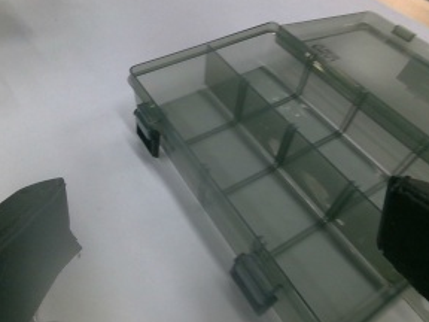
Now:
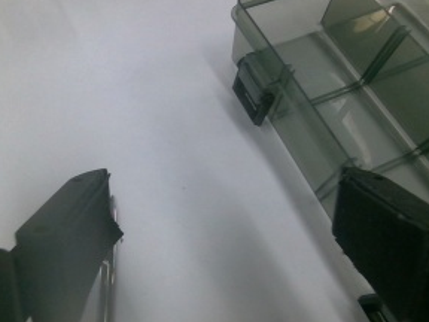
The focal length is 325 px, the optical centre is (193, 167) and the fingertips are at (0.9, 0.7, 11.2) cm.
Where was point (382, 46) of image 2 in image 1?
[236, 98]
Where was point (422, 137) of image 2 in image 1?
[277, 156]
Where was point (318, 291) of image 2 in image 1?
[204, 274]
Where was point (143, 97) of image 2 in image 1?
[68, 146]
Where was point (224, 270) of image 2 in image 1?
[129, 265]
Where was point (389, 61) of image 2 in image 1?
[245, 104]
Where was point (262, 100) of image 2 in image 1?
[151, 136]
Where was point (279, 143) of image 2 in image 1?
[172, 168]
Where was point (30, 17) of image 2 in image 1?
out of view
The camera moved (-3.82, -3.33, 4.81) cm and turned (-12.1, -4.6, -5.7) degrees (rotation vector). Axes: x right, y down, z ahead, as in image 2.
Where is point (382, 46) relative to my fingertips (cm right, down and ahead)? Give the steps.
Same point in image 1: (236, 98)
Lens distortion: small
With the camera's turn undone = (236, 98) rotated by (12.1, 4.6, 5.7) degrees = (278, 27)
Parallax in x = 278 - 382 = -104 px
Pixels from centre = 278 - 193 = 85 px
Depth = (focal length × move right - pixels from centre × move ahead) / parallax = (325 × (-3.82) - 85 × 4.81) / (-104) = (-1241.5 - 408.85) / (-104) = -1650.35 / (-104) = 15.9 cm
Right of the camera = (x - centre x) × depth / focal length = (382 - 193) × 15.9 / 325 = 9.2 cm
Down from the camera = (y - centre y) × depth / focal length = (46 - 167) × 15.9 / 325 = -5.9 cm
From the fingertips = (right, down, depth) - fingertips = (9.2, -5.9, 15.9) - (0.9, 0.7, 11.2) = (8.3, -6.6, 4.7) cm
Between the fingers? no
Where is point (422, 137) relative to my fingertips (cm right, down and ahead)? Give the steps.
Same point in image 1: (277, 156)
Lens distortion: small
With the camera's turn undone = (277, 156) rotated by (12.1, 4.6, 5.7) degrees = (313, 95)
Parallax in x = 313 - 422 = -109 px
Pixels from centre = 313 - 193 = 120 px
Depth = (focal length × move right - pixels from centre × move ahead) / parallax = (325 × (-3.82) - 120 × 4.81) / (-109) = (-1241.5 - 577.2) / (-109) = -1818.7 / (-109) = 16.7 cm
Right of the camera = (x - centre x) × depth / focal length = (422 - 193) × 16.7 / 325 = 11.8 cm
Down from the camera = (y - centre y) × depth / focal length = (137 - 167) × 16.7 / 325 = -1.5 cm
From the fingertips = (right, down, depth) - fingertips = (11.8, -1.5, 16.7) - (0.9, 0.7, 11.2) = (10.9, -2.2, 5.5) cm
Between the fingers? no
